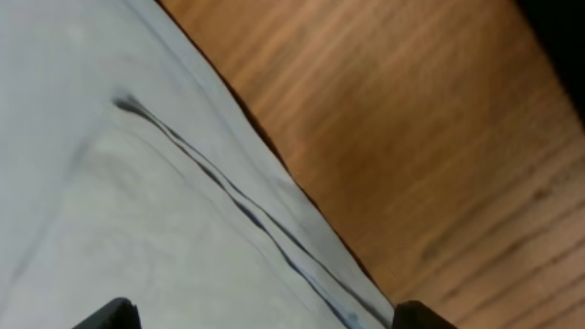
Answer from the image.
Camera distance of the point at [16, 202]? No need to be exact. 222 mm
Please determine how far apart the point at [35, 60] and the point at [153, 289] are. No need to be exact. 121 mm
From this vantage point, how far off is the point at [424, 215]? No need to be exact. 171 mm
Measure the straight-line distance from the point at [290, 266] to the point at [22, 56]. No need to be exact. 154 mm
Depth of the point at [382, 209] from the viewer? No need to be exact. 174 mm
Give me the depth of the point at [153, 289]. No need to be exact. 214 mm
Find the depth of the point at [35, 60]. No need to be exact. 191 mm
